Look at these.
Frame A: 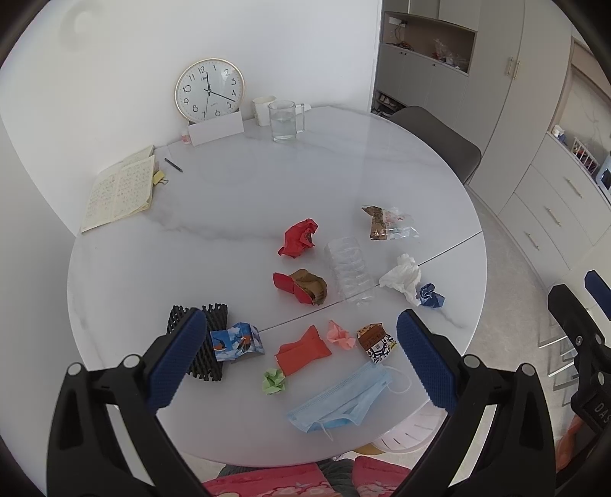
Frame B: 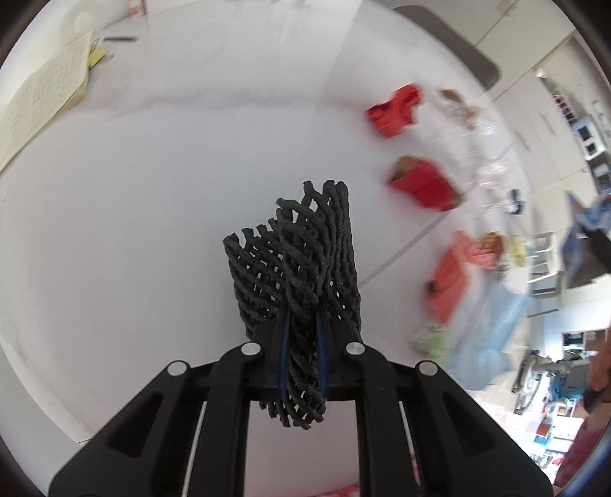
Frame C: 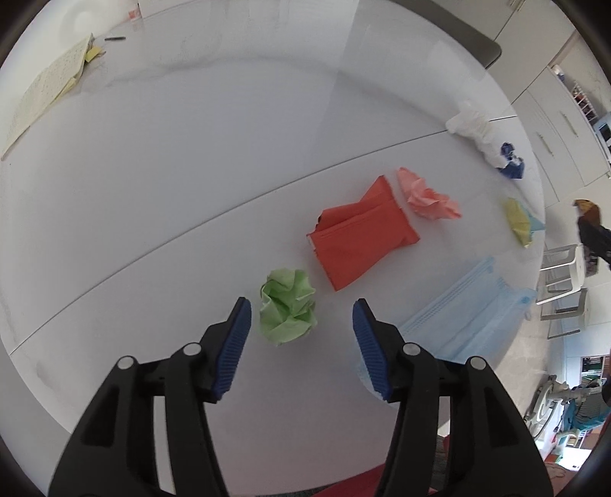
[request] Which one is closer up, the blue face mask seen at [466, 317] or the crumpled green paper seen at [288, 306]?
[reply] The crumpled green paper
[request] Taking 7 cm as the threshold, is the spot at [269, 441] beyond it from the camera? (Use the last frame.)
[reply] Yes
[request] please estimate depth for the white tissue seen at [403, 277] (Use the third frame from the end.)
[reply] 40.6 cm
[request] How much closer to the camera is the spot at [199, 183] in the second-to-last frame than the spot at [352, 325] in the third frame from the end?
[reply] 19.0 cm
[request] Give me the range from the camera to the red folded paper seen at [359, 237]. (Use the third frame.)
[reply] 14.2 cm
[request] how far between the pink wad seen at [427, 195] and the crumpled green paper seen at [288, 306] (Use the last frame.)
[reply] 13.4 cm
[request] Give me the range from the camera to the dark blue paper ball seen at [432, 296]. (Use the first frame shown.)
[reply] 37.3 cm
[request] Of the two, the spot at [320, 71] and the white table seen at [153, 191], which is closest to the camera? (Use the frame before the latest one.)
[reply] The white table seen at [153, 191]
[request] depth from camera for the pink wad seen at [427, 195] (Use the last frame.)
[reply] 16.2 cm
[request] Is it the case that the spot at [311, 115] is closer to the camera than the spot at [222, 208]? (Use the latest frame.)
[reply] No
